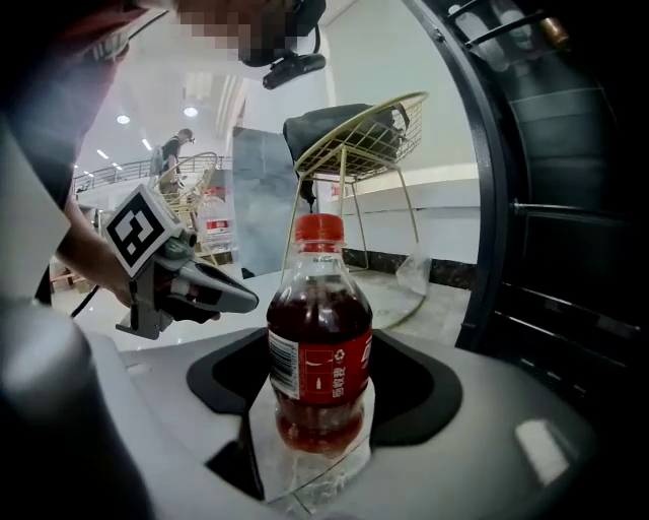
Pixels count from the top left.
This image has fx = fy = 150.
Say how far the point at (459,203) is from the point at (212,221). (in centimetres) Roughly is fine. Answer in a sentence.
The point at (459,203) and the point at (212,221) sit about 150 cm from each other.
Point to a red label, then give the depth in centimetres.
(326,372), 6 cm
